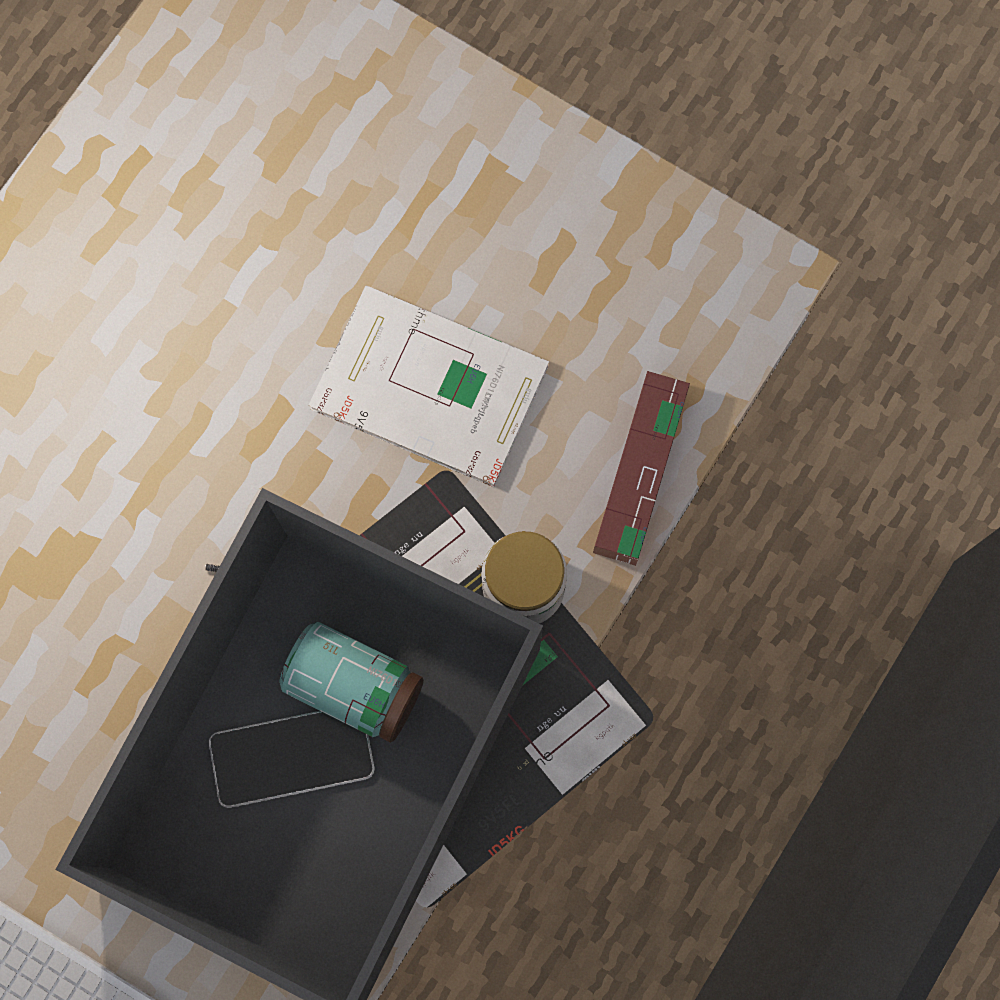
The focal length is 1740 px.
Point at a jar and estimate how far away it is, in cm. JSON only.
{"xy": [525, 575], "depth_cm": 171.7}
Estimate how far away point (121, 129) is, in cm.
193.0
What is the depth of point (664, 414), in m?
1.82
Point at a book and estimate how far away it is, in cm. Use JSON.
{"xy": [429, 386], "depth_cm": 184.6}
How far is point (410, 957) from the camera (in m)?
2.48
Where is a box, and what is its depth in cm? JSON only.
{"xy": [641, 468], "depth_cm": 180.4}
